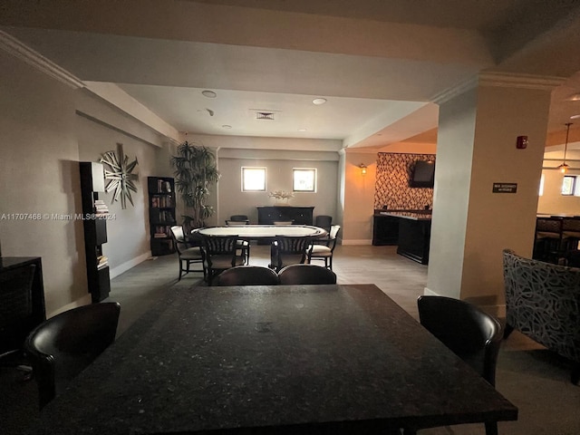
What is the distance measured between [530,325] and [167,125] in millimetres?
6426

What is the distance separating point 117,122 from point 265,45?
10.3 ft

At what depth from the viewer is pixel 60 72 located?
251cm

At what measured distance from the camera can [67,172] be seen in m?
2.74

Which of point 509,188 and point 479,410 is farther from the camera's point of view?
point 509,188

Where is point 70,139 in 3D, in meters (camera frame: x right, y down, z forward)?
(-2.41, -0.86, 2.77)

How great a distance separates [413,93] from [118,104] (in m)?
3.99

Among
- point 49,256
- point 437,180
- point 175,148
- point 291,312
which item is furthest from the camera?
point 175,148

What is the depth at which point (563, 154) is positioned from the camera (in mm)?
7375

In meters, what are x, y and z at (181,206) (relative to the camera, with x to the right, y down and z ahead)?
(-2.70, -0.28, 6.30)

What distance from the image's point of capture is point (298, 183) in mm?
7410

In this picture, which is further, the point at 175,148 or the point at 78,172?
the point at 175,148

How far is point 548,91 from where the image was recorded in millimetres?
2605

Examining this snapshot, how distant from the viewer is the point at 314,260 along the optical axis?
5234mm

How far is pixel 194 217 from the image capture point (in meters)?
6.30

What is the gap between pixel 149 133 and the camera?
5094mm

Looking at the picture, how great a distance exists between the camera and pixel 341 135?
21.1 ft

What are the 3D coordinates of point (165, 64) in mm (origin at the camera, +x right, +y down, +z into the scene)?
(-1162, -1425, 2354)

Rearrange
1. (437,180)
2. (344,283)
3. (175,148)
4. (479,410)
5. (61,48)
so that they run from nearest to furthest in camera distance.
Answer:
(479,410) → (61,48) → (437,180) → (344,283) → (175,148)

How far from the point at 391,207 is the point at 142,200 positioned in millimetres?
6239

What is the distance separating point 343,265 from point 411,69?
3.49 m

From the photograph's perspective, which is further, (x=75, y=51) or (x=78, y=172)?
(x=78, y=172)

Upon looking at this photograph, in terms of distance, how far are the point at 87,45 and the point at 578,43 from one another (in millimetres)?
3944
